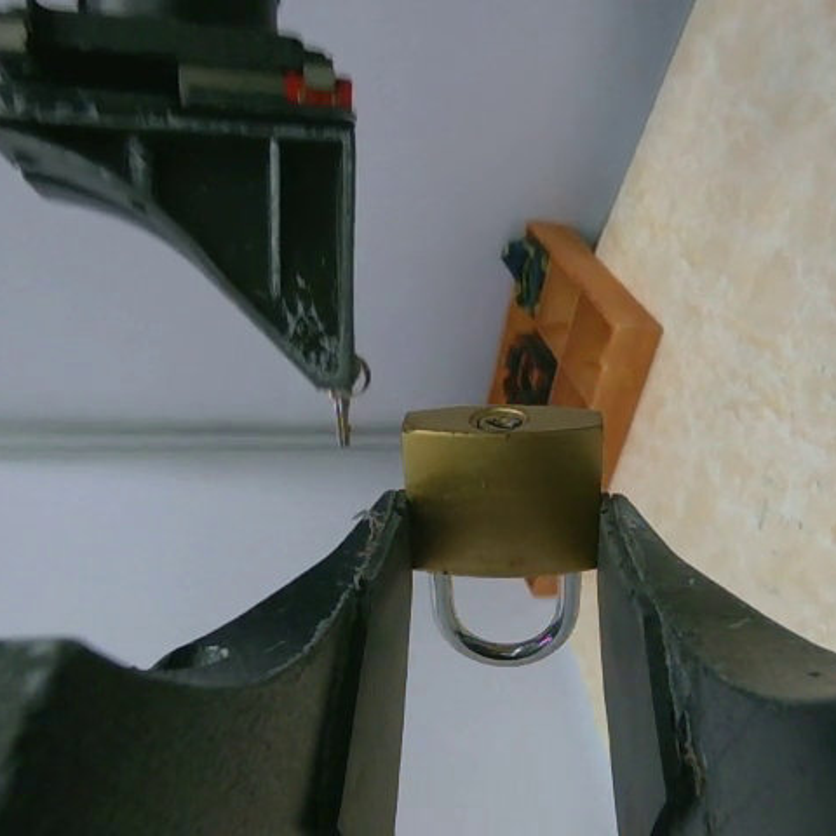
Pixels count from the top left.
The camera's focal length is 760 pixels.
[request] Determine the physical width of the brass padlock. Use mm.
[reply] 35
